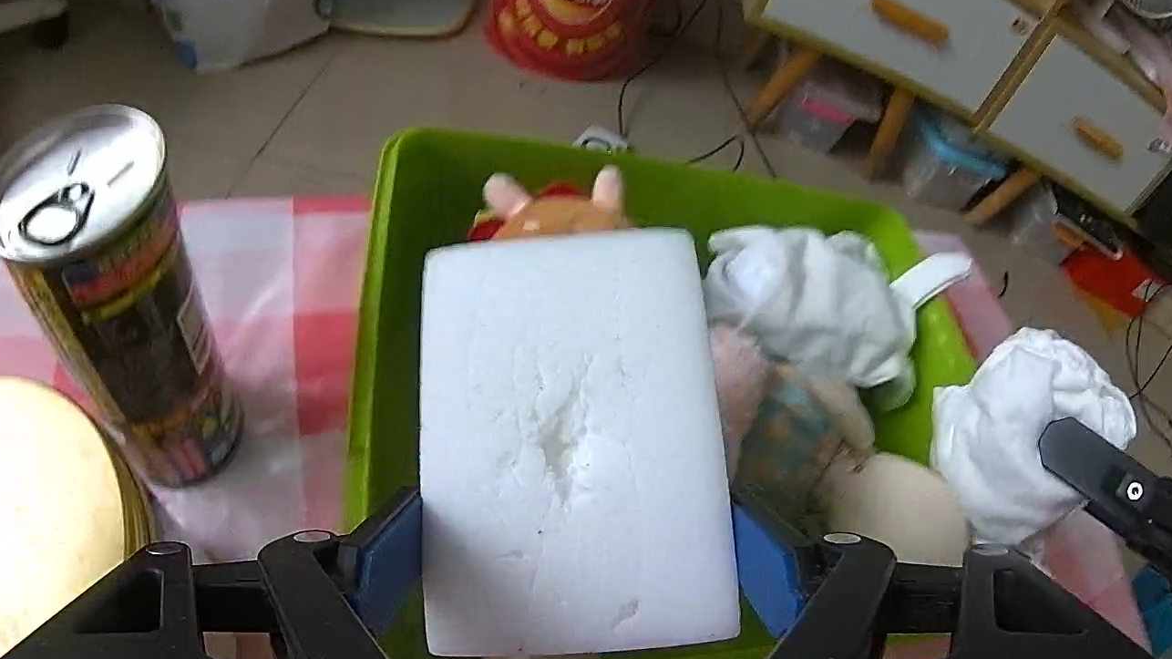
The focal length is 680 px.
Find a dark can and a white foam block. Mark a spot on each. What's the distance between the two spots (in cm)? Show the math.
Dark can: pixel (79, 211), depth ≈ 12.2 cm
White foam block: pixel (575, 496), depth ≈ 12.3 cm
Gap across the image ≈ 12.7 cm
Depth gap = 12.3 - 12.2 = 0.1 cm
Total distance = √(gap across the image² + depth gap²) = √(12.7² + 0.1²) = 12.7 cm
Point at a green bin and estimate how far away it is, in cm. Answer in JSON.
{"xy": [428, 179], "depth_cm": 25.9}
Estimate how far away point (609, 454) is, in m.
0.125
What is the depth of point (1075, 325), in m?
0.976
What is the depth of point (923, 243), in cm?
41.6
